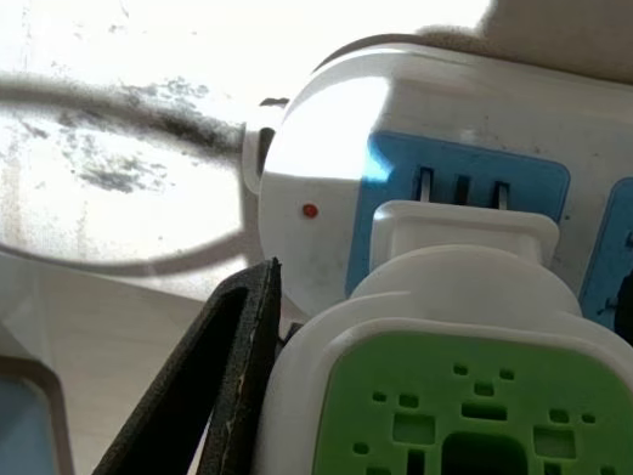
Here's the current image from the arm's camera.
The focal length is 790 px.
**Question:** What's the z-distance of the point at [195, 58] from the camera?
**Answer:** 6.7in

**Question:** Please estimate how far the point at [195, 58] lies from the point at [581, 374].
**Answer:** 4.5in

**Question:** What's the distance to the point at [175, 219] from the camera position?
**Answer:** 7.5in

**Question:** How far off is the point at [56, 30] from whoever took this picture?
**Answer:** 6.9in

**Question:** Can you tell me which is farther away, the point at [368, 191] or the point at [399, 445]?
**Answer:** the point at [368, 191]

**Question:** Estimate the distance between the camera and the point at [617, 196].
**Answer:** 5.9in

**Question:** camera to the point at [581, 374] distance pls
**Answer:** 3.3in

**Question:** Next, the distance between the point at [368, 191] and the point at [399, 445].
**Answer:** 3.5in

